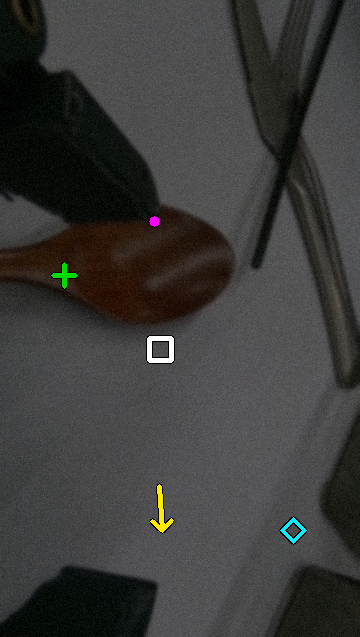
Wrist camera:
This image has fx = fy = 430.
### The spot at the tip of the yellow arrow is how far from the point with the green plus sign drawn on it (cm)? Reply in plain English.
~9.3 centimeters

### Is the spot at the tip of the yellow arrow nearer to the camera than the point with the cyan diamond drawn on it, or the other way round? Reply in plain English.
Going with the spot at the tip of the yellow arrow.

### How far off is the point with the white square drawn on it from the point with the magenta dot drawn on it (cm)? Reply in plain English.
About 4.5 centimeters apart.

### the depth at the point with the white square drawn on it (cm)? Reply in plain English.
The depth is 15.9 centimeters.

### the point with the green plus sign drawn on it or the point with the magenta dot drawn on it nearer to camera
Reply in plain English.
The point with the green plus sign drawn on it, by the look of it.

